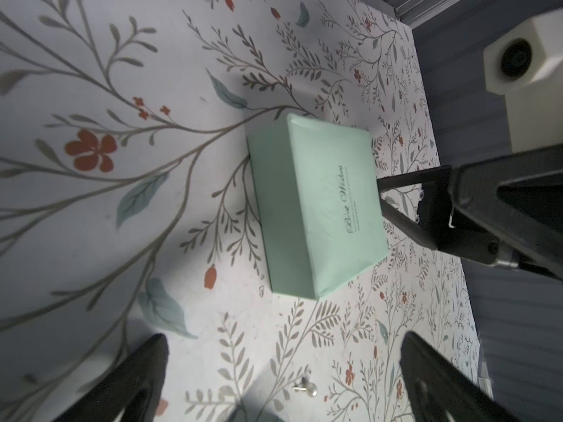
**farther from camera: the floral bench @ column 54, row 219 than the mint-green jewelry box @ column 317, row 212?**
No

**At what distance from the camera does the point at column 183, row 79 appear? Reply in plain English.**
About 0.118m.

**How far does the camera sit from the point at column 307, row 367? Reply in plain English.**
Depth: 0.158m.

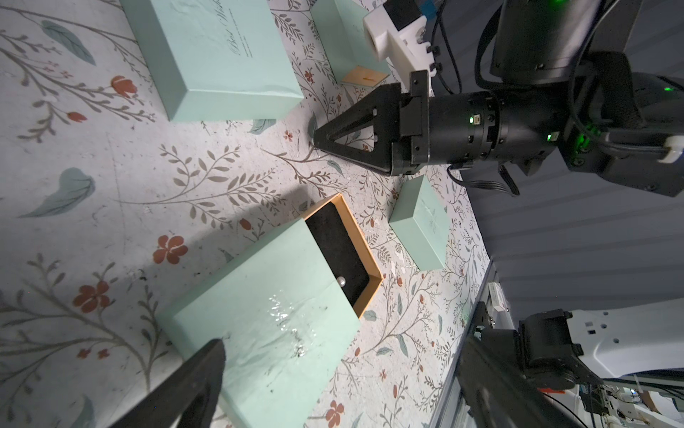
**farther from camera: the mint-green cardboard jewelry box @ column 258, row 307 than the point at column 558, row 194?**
No

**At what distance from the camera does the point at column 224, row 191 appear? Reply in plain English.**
About 0.170m.

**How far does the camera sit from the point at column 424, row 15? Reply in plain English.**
Depth: 0.201m.

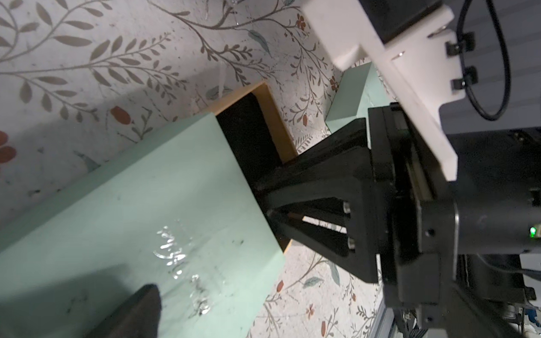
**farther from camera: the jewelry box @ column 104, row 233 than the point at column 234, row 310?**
No

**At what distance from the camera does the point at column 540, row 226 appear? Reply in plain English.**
About 0.106m.

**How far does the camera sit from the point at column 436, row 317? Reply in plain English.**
Depth: 0.113m.

